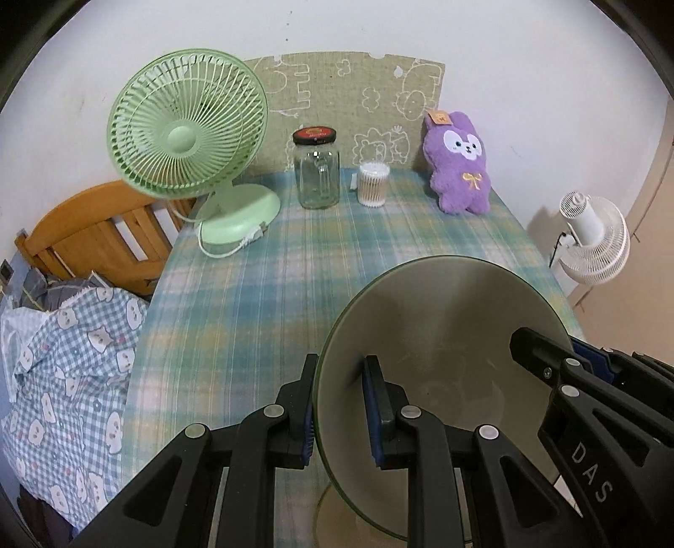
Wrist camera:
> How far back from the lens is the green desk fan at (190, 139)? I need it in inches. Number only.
8.6
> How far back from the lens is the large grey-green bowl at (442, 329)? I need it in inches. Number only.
5.4
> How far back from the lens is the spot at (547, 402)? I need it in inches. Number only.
3.7
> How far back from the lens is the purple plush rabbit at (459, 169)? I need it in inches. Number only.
15.9
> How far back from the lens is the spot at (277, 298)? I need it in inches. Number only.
13.4
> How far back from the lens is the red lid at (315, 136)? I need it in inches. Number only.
13.8
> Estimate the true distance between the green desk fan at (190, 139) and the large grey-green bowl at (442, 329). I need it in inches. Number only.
12.3
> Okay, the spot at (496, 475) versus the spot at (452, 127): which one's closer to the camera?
spot at (496, 475)
